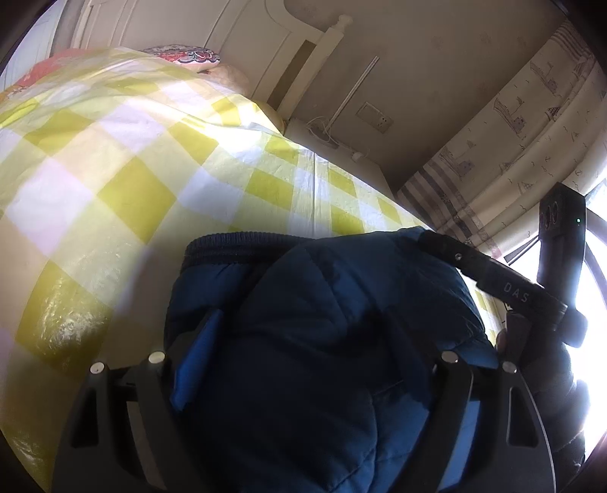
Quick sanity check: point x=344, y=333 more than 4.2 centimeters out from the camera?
Yes

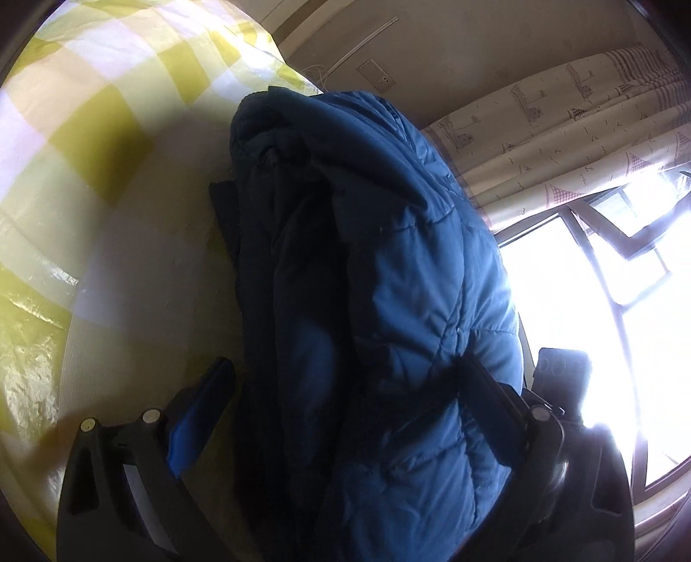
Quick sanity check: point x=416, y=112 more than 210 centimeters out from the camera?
No

